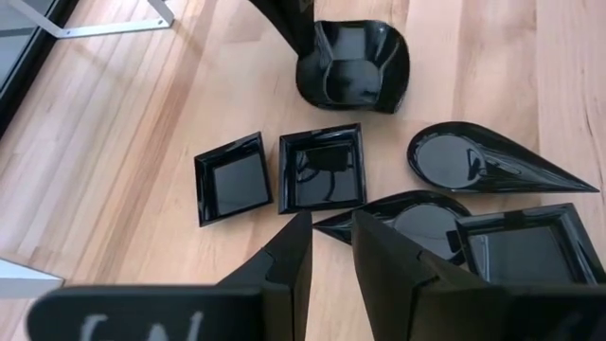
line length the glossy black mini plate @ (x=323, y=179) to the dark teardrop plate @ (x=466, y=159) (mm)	94
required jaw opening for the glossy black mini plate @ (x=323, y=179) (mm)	61
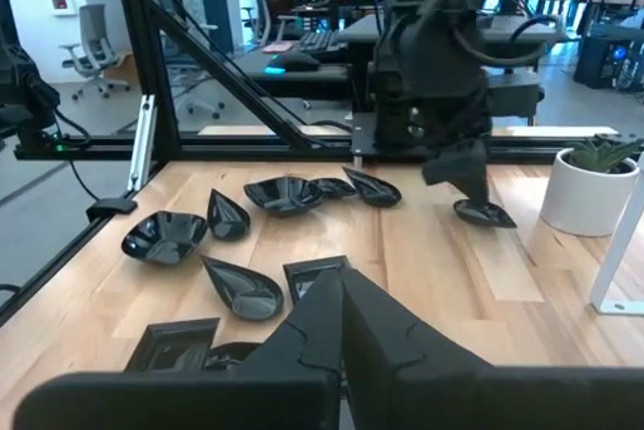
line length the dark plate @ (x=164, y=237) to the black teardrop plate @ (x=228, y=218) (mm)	77
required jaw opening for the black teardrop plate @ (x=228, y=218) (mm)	47
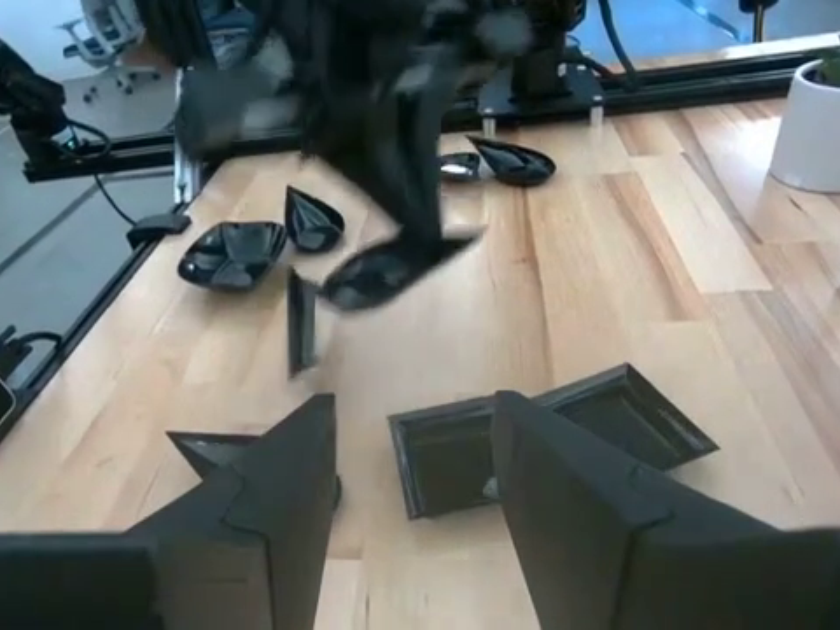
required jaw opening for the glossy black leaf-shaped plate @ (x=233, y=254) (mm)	73
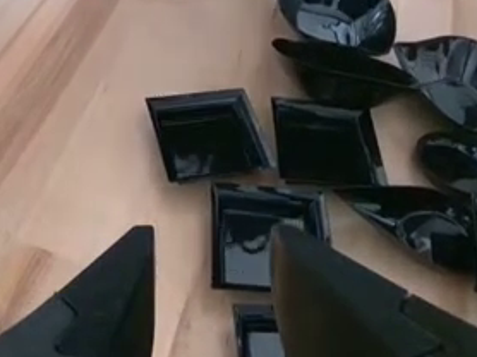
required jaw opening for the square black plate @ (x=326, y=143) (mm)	61
